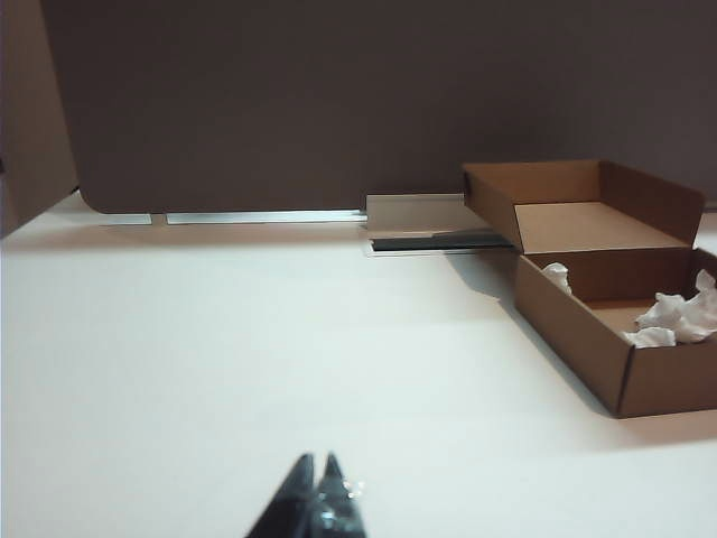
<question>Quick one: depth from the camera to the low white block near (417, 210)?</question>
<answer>Maybe 75.8 centimeters.</answer>
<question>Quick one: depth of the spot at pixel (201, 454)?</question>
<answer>Maybe 34.4 centimeters.</answer>
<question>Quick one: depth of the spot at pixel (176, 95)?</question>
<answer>Maybe 69.1 centimeters.</answer>
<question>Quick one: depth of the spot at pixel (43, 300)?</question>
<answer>Maybe 54.4 centimeters.</answer>
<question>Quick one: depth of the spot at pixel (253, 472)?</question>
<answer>Maybe 33.0 centimeters.</answer>
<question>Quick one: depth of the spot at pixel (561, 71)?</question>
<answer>Maybe 70.8 centimeters.</answer>
